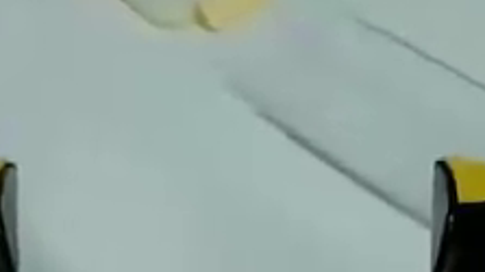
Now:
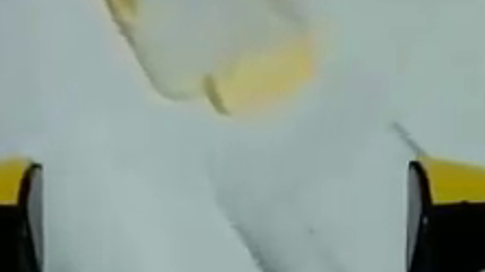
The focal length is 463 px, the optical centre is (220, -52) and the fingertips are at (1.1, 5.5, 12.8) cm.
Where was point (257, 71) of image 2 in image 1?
out of view
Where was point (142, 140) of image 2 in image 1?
[151, 61]
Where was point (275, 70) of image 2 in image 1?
out of view
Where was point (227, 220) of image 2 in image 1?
[235, 98]
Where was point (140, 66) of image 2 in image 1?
[131, 10]
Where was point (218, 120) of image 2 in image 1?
[208, 36]
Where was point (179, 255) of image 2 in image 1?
[205, 136]
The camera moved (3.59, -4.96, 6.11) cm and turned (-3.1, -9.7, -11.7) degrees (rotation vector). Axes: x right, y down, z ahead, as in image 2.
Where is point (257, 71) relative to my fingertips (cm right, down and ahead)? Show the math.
Match in image 1: out of view, so can't triangulate
Depth ≈ 26.7 cm
Right of the camera ≈ 2.2 cm
Down from the camera ≈ 7.3 cm
Offset = (right, down, depth) - fingertips = (2.2, 7.3, 26.7) - (1.1, 5.5, 12.8) = (1.1, 1.8, 13.9) cm
Would the fingertips close on that exact spot? no
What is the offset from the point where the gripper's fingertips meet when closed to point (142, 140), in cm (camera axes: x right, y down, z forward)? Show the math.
Match in image 1: (151, 61)
Lens distortion: too large to triangulate
Depth ≈ 22.3 cm
Right of the camera ≈ -4.0 cm
Down from the camera ≈ 10.0 cm
Offset = (right, down, depth) - fingertips = (-4.0, 10.0, 22.3) - (1.1, 5.5, 12.8) = (-5.1, 4.5, 9.5) cm
Would the fingertips close on that exact spot? no
